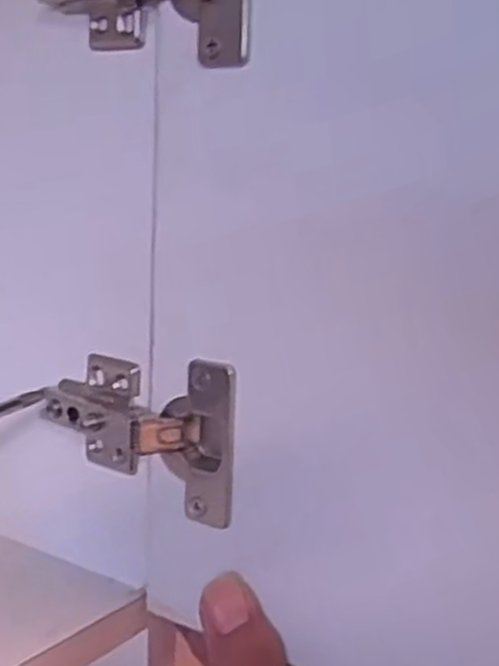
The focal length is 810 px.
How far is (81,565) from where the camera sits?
1.221 feet

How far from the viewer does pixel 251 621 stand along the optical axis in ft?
1.008

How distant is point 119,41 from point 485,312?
231mm

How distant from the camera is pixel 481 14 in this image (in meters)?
0.436

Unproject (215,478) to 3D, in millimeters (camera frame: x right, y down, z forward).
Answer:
(-13, 57, 319)

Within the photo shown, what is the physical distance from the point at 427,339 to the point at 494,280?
0.188 feet

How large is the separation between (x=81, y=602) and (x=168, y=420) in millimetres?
89

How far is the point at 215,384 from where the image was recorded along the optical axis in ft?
1.024

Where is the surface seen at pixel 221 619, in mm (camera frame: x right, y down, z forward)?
(-10, 108, 305)

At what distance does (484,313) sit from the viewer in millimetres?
430

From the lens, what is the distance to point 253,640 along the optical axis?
0.999ft

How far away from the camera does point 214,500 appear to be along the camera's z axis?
12.52 inches

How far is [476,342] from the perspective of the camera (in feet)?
1.427

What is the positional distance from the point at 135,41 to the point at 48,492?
0.202m

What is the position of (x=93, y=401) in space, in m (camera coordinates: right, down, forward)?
(-0.067, 0.029, 0.354)

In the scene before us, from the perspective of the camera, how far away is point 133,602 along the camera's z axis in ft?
1.128
